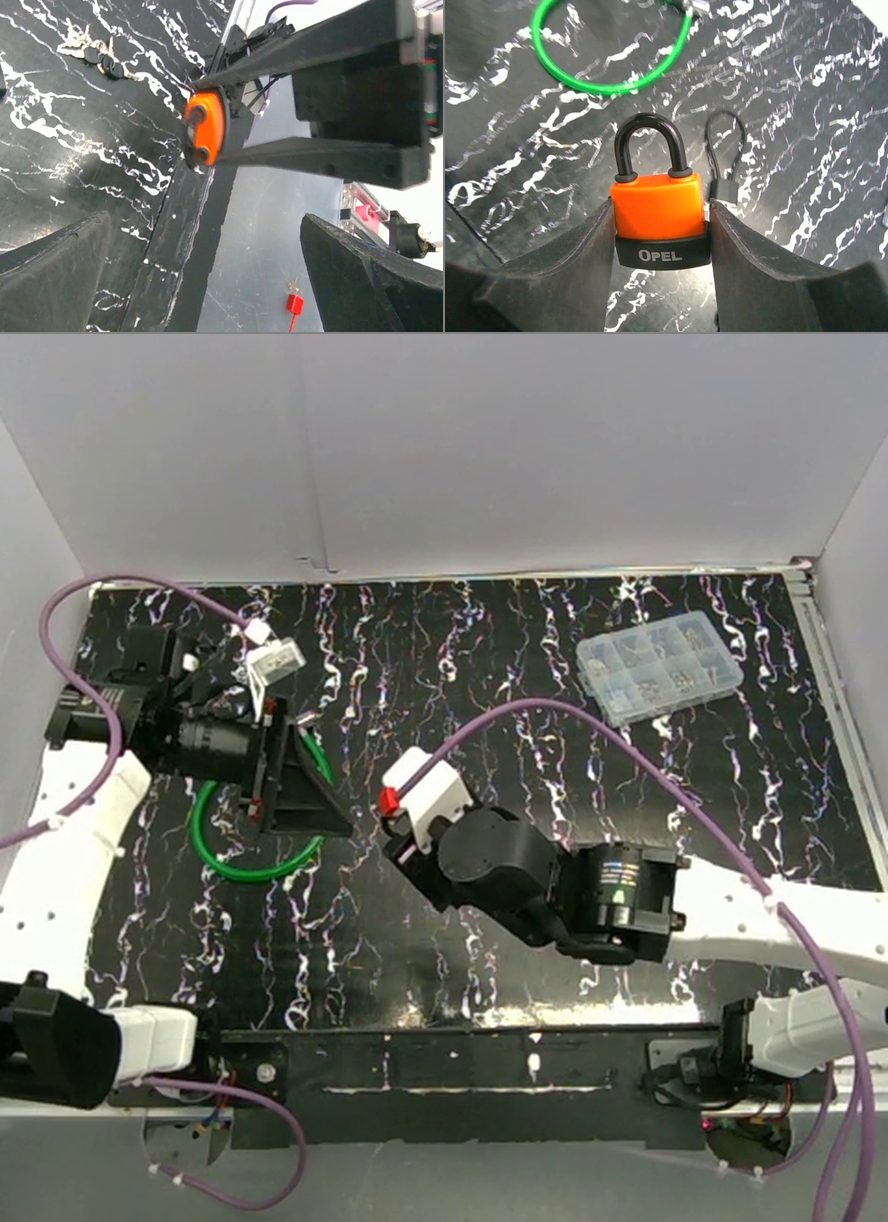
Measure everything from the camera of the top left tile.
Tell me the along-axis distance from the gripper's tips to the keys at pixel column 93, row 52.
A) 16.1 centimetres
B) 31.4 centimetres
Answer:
B) 31.4 centimetres
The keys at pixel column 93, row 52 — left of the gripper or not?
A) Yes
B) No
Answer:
A) Yes
